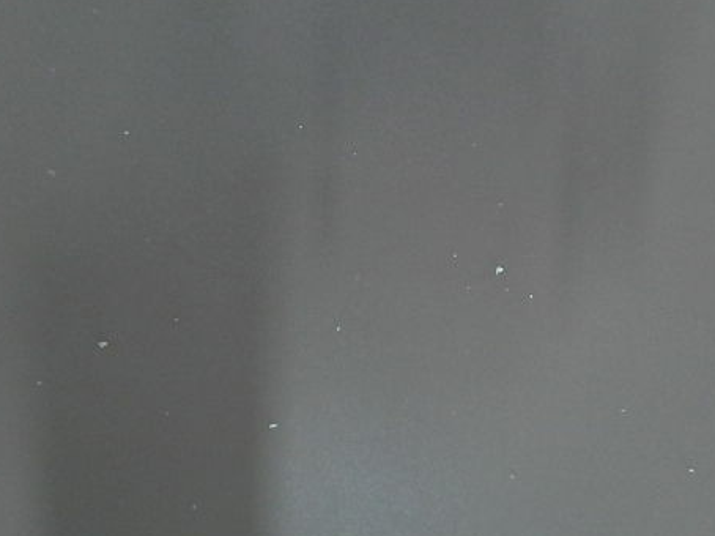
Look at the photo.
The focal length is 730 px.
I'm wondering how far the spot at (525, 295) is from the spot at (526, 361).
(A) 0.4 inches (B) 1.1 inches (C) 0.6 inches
B
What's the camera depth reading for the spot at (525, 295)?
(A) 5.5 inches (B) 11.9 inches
B
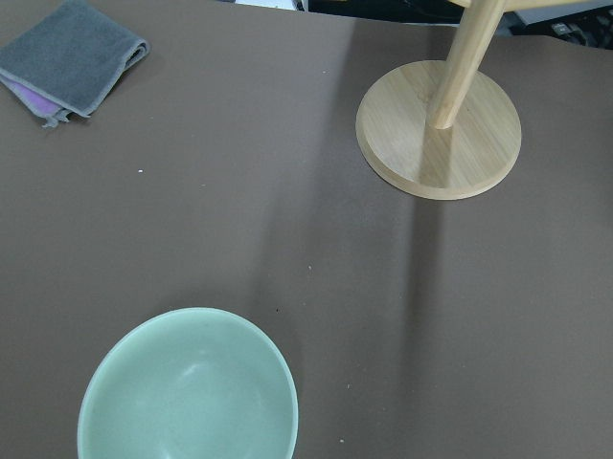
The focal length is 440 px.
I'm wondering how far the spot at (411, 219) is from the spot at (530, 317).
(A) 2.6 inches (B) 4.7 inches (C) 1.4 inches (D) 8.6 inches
B
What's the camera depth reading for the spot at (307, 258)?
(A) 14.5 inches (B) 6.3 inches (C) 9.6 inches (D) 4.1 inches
A
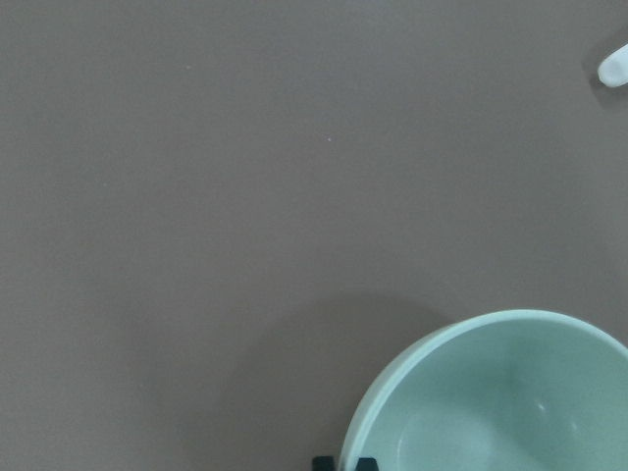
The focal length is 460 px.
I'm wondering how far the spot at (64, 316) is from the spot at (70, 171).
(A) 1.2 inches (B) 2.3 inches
B
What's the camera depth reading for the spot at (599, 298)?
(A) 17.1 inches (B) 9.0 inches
B
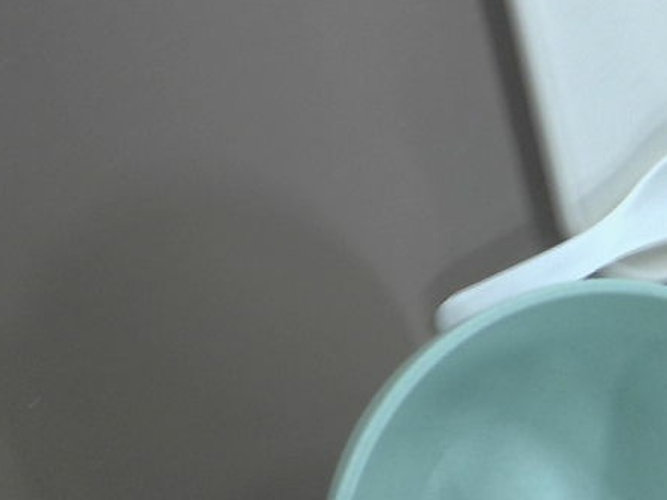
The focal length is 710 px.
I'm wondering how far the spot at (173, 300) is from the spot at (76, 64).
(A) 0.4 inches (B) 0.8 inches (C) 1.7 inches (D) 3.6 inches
D
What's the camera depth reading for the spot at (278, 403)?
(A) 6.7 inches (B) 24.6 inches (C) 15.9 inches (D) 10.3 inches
D
